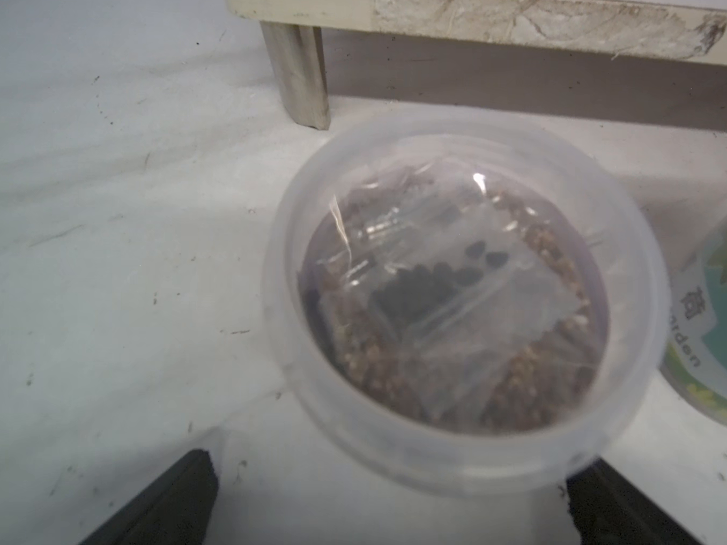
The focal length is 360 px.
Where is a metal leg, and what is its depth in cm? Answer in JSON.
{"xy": [294, 53], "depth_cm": 14.4}
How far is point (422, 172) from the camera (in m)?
0.077
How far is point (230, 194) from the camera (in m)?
0.152
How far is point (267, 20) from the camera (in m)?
0.127
